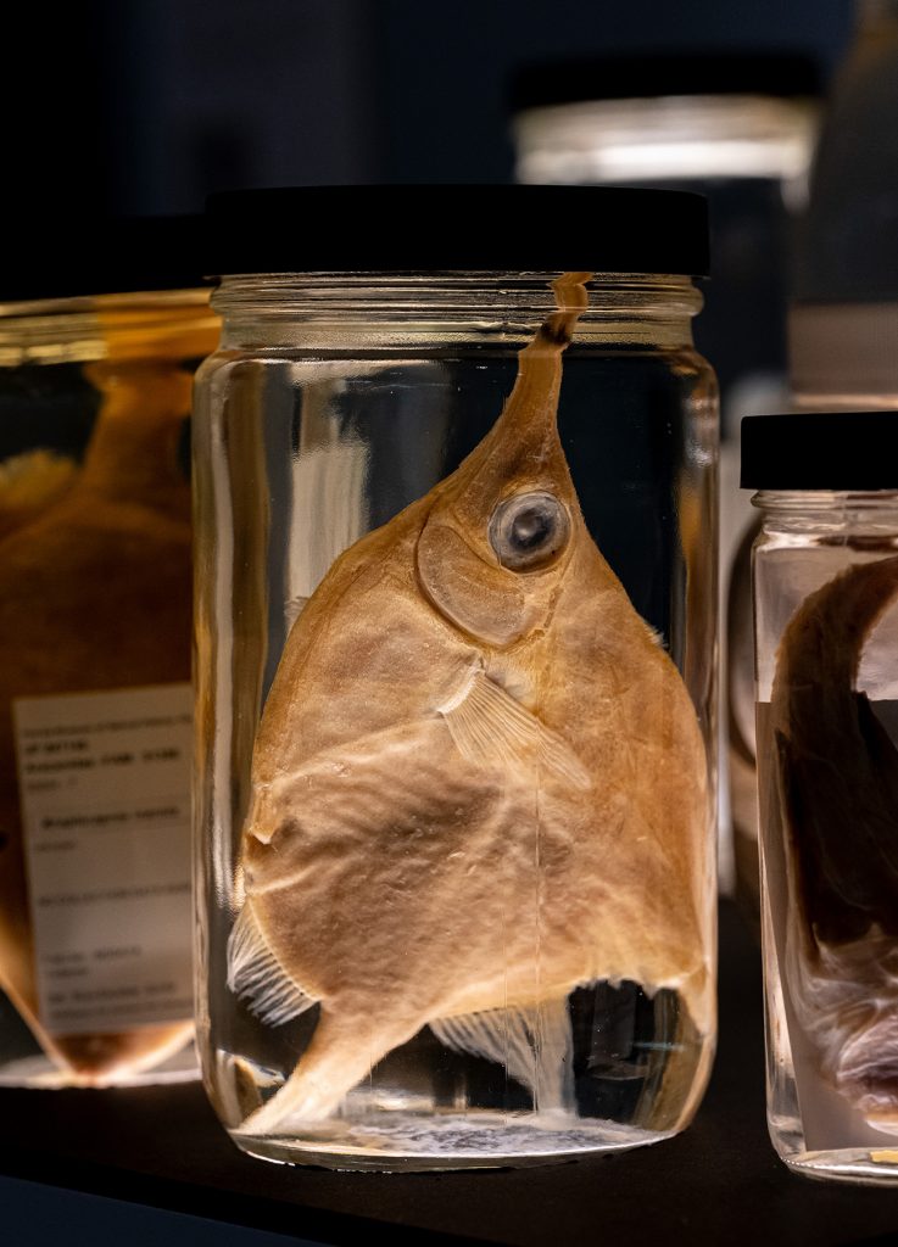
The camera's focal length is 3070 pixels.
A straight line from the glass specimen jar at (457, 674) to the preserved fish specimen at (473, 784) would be 2.0 cm long.
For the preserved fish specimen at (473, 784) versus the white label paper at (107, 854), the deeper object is the white label paper.
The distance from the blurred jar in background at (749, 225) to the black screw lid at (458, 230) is 34.9 cm.
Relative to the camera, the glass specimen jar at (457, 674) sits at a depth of 54.1 cm.
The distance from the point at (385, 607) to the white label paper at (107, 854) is 11.1 cm.
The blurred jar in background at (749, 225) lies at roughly 86.4 cm from the camera.
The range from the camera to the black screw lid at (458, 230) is 52.9 cm.
